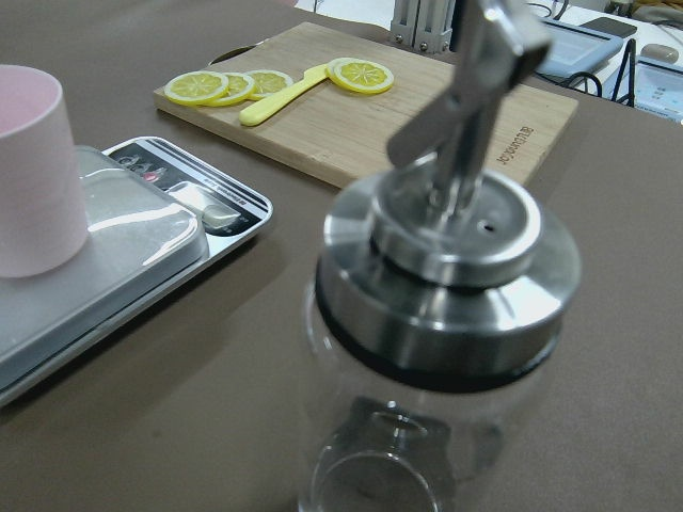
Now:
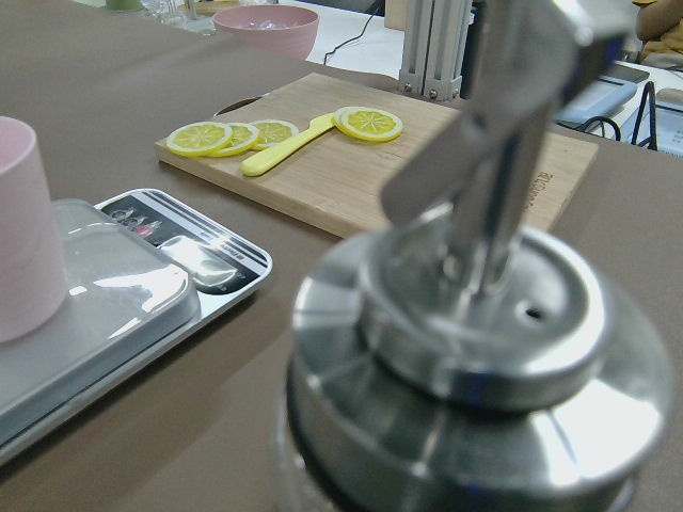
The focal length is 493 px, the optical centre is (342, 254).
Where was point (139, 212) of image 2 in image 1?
[144, 159]
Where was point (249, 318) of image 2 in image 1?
[252, 258]
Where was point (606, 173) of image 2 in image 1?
[584, 128]
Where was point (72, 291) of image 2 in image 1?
[91, 231]
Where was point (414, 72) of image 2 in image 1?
[405, 23]
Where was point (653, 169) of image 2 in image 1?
[628, 125]
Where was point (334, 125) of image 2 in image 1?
[327, 76]
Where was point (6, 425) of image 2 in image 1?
[46, 345]
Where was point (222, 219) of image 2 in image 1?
[223, 166]
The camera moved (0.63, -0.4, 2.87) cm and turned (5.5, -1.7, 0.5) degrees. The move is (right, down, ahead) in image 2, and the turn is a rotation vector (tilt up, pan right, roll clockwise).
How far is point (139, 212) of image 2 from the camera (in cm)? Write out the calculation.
In image 1: (144, 159)
Lens distortion: small
Corrected for the turn = (144, 159) rotated by (-5.5, 1.7, -0.5) degrees = (163, 210)
Disparity in x = 163 − 139 = 24 px
Pixels from centre = 163 − 342 = -179 px
Depth = (focal length × move right − pixels from centre × move ahead) / disparity = (493 × 0.63 − (-179) × 2.87) / 24 = (310.59 − (-513.73)) / 24 = 824.32 / 24 = 34.3 cm
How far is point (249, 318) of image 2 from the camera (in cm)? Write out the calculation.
In image 1: (252, 258)
Lens distortion: small
Corrected for the turn = (252, 258) rotated by (-5.5, 1.7, -0.5) degrees = (267, 306)
Disparity in x = 267 − 249 = 18 px
Pixels from centre = 267 − 342 = -75 px
Depth = (focal length × move right − pixels from centre × move ahead) / disparity = (493 × 0.63 − (-75) × 2.87) / 18 = (310.59 − (-215.25)) / 18 = 525.84 / 18 = 29.2 cm
